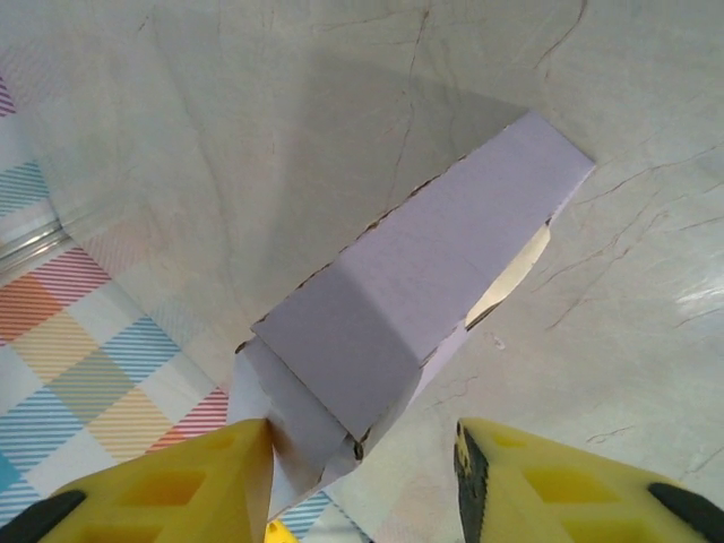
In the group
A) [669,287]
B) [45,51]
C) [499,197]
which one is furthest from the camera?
[45,51]

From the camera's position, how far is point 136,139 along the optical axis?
36.5 centimetres

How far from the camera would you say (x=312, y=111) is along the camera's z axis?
0.733 feet

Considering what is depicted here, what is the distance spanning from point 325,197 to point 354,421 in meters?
0.188

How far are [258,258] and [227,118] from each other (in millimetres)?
116

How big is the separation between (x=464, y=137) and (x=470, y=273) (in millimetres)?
92

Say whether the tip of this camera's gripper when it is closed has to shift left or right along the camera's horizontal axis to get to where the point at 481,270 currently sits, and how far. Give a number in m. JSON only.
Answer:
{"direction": "right", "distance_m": 0.029}

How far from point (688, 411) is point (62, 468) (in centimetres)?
73.1

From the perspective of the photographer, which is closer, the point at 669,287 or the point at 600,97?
the point at 600,97

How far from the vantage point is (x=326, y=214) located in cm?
26.4

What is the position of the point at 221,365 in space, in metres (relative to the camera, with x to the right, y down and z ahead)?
(-0.183, 0.126, 0.600)

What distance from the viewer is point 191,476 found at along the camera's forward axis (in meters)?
0.071

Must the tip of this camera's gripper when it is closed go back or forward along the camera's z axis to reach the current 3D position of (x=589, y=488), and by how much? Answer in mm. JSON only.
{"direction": "back", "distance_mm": 26}

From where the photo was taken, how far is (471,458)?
80 mm

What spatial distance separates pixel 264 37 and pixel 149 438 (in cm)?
64.1

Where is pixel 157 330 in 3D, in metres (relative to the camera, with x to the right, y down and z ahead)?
(-0.335, 0.097, 0.746)

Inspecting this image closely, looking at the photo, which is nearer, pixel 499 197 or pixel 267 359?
pixel 267 359

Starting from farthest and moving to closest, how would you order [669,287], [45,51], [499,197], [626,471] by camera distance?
[45,51] → [669,287] → [499,197] → [626,471]

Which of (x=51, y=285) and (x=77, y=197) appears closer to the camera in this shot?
(x=77, y=197)

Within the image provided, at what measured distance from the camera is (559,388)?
0.227 m

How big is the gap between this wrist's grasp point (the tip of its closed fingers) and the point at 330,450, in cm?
1.3

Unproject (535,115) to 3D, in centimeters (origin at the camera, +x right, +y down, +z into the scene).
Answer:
(6.3, -5.5, 15.4)

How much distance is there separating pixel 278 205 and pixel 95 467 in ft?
1.863

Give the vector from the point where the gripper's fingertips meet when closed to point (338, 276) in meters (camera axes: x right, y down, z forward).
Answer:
(-0.005, -0.034, 0.004)

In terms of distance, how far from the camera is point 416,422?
34.5 cm

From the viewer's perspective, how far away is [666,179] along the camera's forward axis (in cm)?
14.3

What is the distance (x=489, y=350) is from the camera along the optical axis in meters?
0.244
